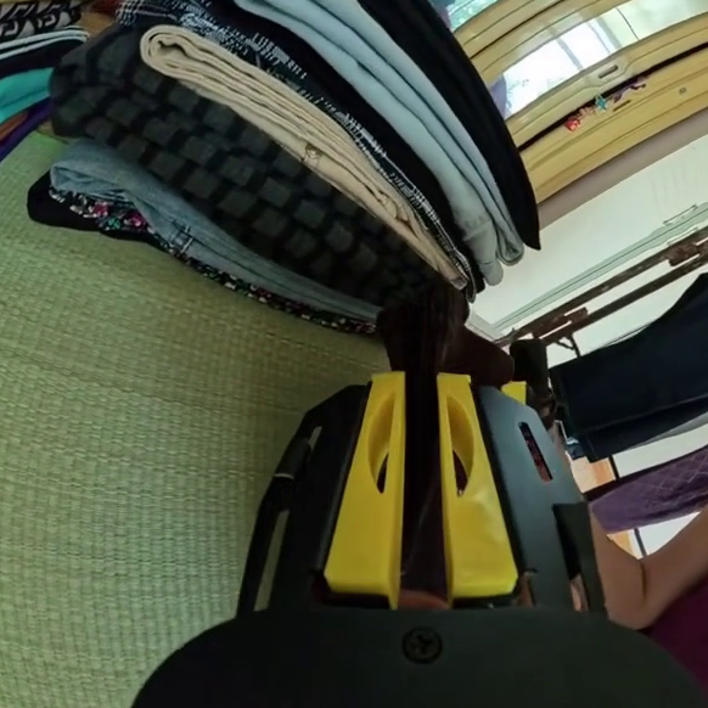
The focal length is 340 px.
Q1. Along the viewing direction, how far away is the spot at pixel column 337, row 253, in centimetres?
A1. 29.5 cm

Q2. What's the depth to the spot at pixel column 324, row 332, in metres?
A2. 0.416 m

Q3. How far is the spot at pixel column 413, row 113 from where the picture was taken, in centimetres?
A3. 23.0 cm

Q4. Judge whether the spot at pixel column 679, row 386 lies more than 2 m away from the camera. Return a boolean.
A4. False

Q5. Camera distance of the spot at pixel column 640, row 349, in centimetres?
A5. 87.2 cm

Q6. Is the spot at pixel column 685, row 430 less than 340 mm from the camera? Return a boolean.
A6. False

